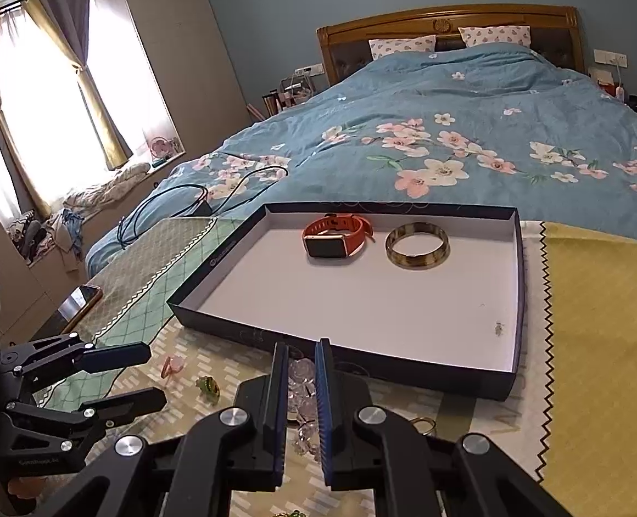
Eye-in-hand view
Question: I'd like the distance from the camera to the spot at column 376, row 24.
Answer: 184.8 cm.

Question: Depth-wise, which is further back, the spot at column 434, row 121 or the spot at column 499, row 307?
Answer: The spot at column 434, row 121.

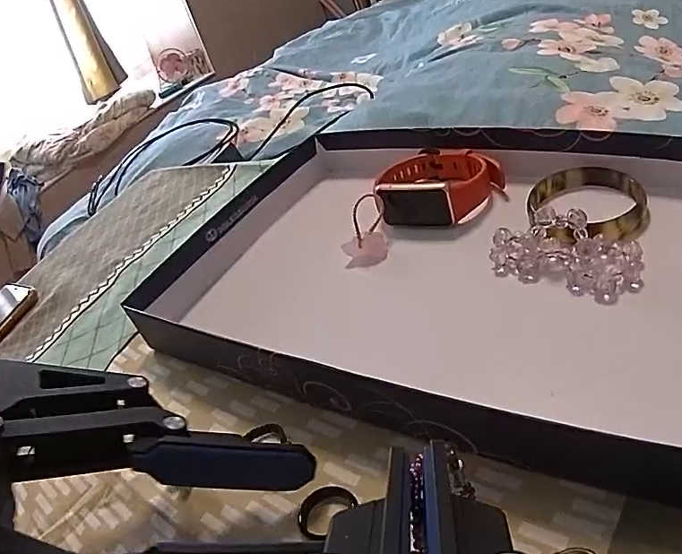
Question: I'd like the distance from the camera to the spot at column 236, row 355.
Answer: 23.0 cm.

Question: Depth-wise, which is further back, the spot at column 361, row 42 or the spot at column 90, row 483?
Answer: The spot at column 361, row 42.

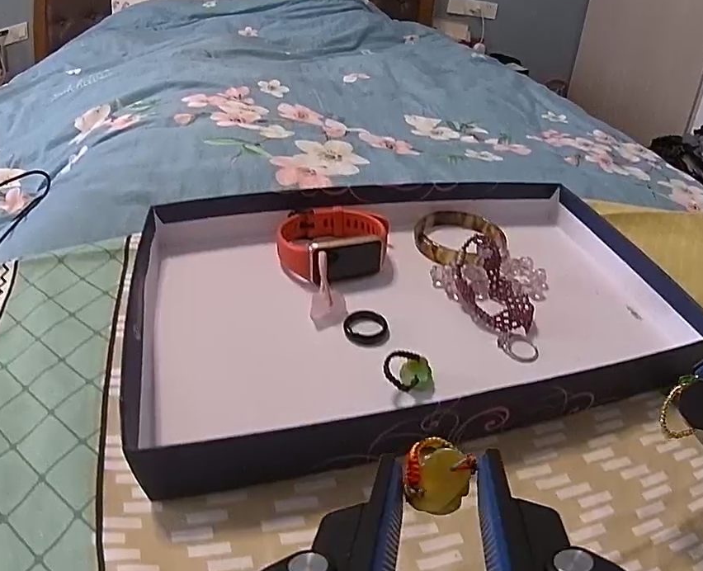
Question: I'd like the distance from the camera to the spot at column 503, row 318.
Answer: 26.8 cm.

Question: Depth-wise, which is further back, the spot at column 320, row 366 or the spot at column 574, row 177?
Answer: The spot at column 574, row 177.

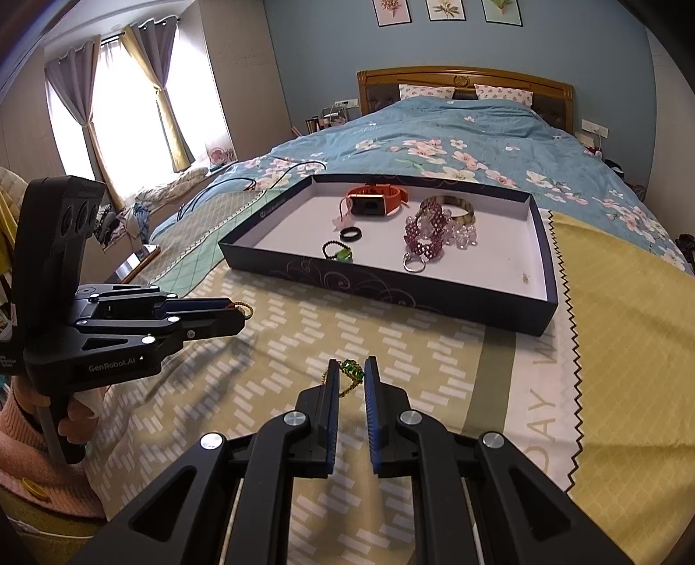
Question: I'd like the distance from the camera to the spot at column 485, row 342.
Answer: 15.4 cm.

Question: Depth-wise, which is further back, the spot at column 344, row 518 or the spot at column 391, row 252?
Answer: The spot at column 391, row 252.

